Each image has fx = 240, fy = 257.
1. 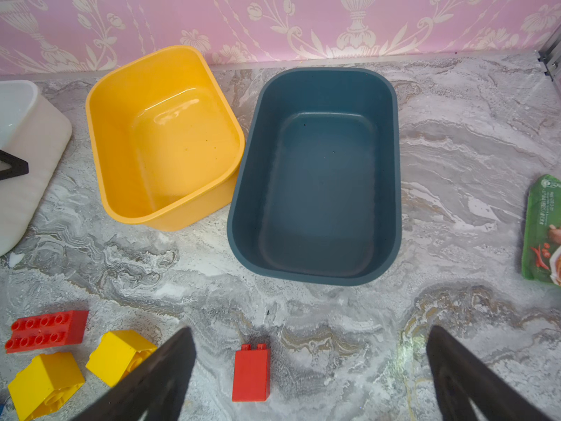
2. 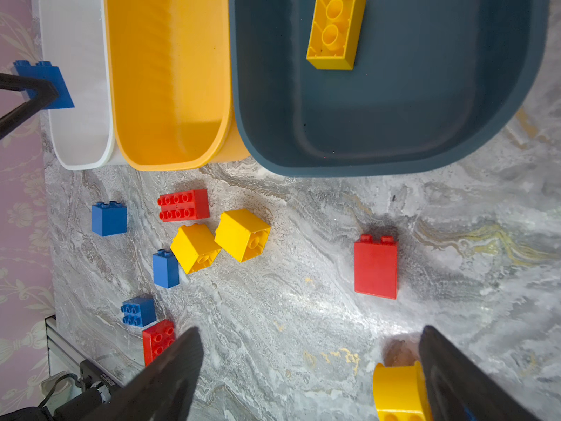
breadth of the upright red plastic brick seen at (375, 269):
3.1 centimeters
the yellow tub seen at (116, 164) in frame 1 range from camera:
29.7 centimeters
